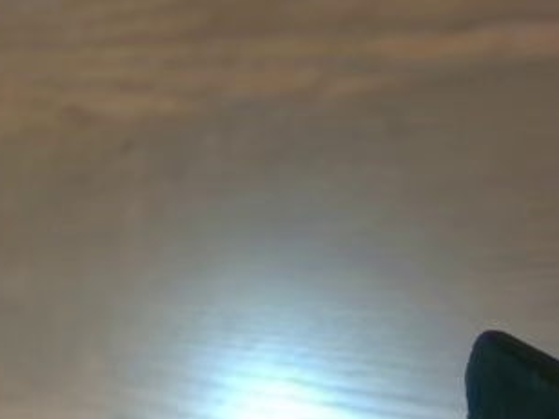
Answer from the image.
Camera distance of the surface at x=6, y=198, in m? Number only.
0.370
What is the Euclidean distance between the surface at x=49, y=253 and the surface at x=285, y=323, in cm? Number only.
15.8
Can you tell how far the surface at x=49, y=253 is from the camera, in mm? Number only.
362
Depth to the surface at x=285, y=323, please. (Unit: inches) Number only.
12.5
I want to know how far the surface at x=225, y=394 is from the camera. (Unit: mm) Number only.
331
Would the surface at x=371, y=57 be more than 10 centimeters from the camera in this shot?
yes
